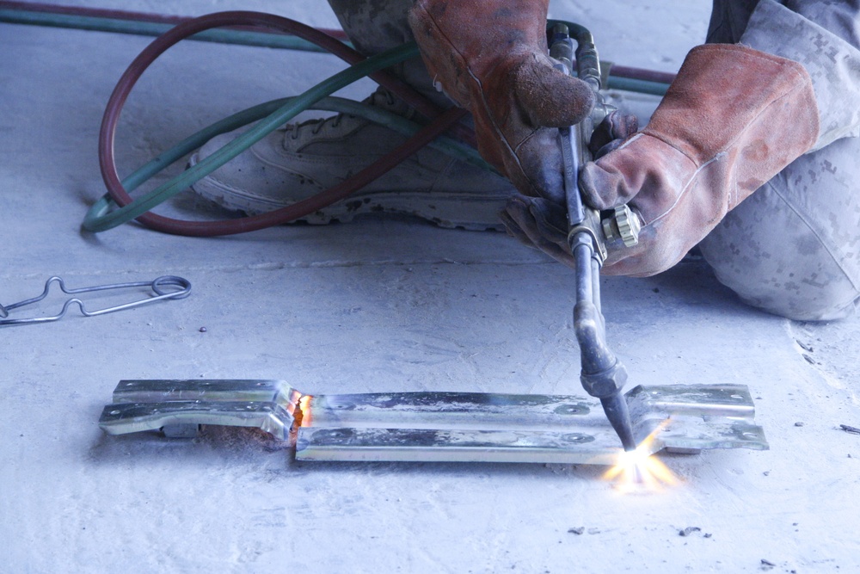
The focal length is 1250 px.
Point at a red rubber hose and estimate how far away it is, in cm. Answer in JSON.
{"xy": [290, 210], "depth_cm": 134.6}
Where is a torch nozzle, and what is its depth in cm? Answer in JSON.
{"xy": [619, 419], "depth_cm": 94.2}
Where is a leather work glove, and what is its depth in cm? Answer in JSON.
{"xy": [691, 157], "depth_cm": 100.6}
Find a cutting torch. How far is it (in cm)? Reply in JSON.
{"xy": [590, 232], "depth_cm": 93.6}
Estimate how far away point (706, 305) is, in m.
1.247
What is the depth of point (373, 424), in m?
1.023
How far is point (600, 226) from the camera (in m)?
0.969
